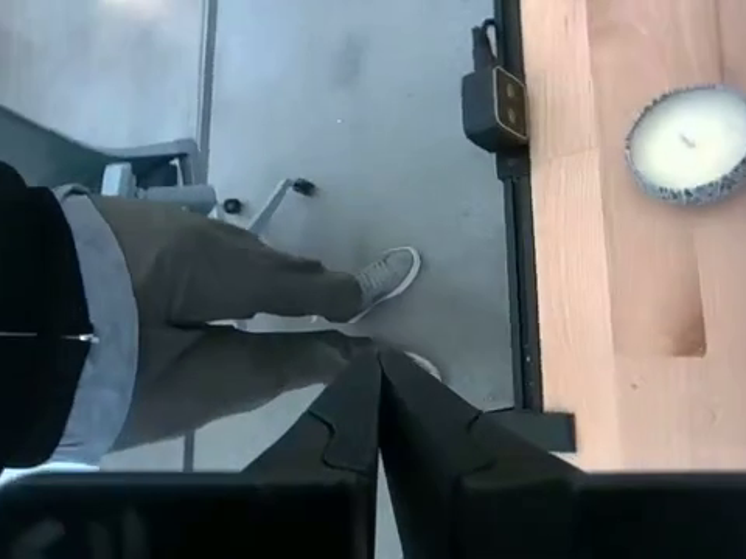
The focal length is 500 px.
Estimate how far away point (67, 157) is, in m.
1.280
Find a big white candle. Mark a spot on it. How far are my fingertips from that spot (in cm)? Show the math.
Where the fingertips would meet: pixel (374, 367), depth ≈ 10.9 cm
Big white candle: pixel (698, 132), depth ≈ 26.7 cm
Ahead = object depth - fingertip depth = 26.7 - 10.9 = 15.8 cm
Right of the fingertips ≈ 19.0 cm
Down from the fingertips ≈ -9.9 cm
Straight-line distance = sqrt(ahead^2 + right^2 + down^2) = sqrt(15.8^2 + 19.0^2 + (-9.9)^2) = 26.6 cm
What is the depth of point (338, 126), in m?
1.646
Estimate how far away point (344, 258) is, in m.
1.576
